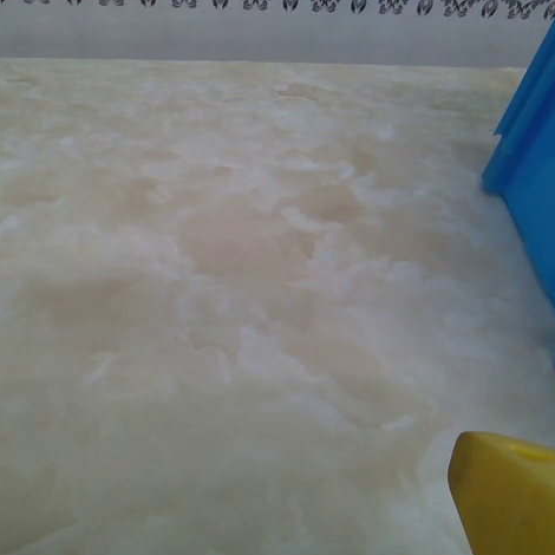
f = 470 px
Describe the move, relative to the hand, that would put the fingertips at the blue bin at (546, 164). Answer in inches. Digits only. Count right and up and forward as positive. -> (6.7, 0.9, 6.8)
